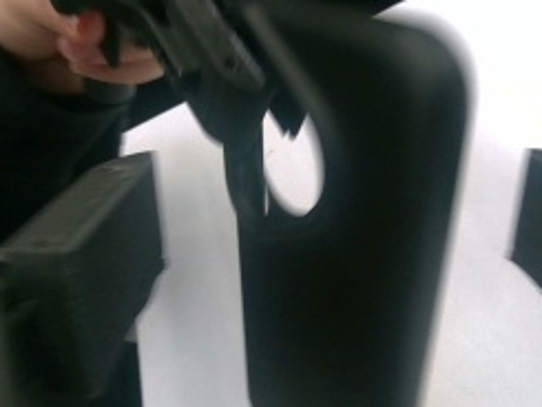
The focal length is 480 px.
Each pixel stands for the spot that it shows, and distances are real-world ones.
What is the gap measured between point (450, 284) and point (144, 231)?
0.210 meters

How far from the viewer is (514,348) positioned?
0.224 meters

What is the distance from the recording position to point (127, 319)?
86 millimetres

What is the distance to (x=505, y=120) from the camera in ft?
1.092

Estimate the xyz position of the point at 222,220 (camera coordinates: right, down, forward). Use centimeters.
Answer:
(-3.6, 1.2, 36.7)

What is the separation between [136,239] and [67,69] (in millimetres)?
193

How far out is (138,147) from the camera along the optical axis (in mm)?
491

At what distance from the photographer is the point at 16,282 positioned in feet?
0.230

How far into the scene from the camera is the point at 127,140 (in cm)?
51.0

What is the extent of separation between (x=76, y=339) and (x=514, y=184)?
286 mm

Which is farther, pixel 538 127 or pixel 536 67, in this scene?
pixel 536 67

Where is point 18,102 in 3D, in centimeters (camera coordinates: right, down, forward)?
(-12.7, -5.1, 25.1)

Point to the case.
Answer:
(357, 246)

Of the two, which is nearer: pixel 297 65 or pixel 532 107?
pixel 297 65

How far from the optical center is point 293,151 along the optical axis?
0.390 m

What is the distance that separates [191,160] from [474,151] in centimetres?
24.2

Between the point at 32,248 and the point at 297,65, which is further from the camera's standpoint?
the point at 297,65

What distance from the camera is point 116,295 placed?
8.2 cm
